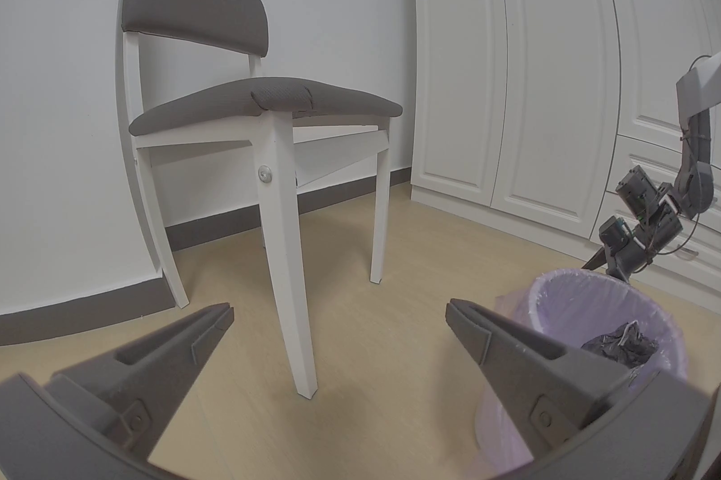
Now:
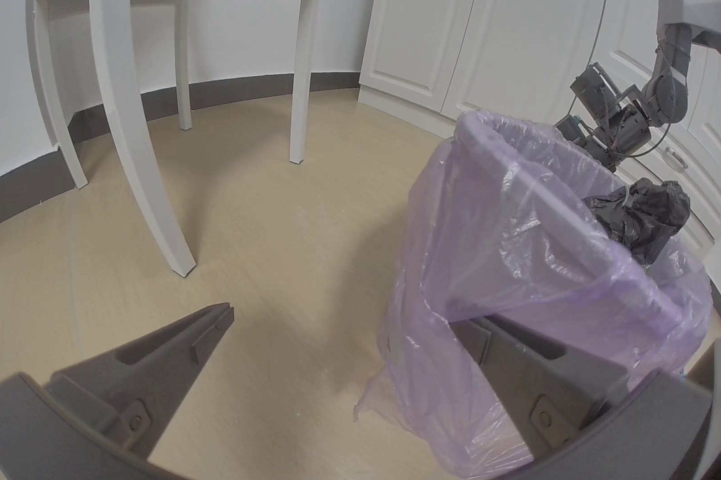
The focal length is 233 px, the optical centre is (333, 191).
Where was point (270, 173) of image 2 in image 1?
[357, 296]
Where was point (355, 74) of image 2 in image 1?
[405, 172]
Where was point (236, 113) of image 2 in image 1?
[308, 228]
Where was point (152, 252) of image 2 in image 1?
[275, 378]
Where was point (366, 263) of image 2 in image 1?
[452, 373]
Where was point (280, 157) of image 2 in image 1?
[361, 277]
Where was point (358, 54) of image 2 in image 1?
[405, 153]
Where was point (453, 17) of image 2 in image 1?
[490, 118]
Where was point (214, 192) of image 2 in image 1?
[314, 318]
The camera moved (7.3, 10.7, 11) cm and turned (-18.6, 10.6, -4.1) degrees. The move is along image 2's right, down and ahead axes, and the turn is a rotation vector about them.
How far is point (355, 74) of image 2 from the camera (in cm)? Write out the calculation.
Same point in image 1: (405, 172)
Lens distortion: too large to triangulate
Estimated depth ≈ 121.1 cm
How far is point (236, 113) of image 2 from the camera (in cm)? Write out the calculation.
Same point in image 1: (308, 228)
Lens distortion: too large to triangulate
Estimated depth ≈ 72.3 cm
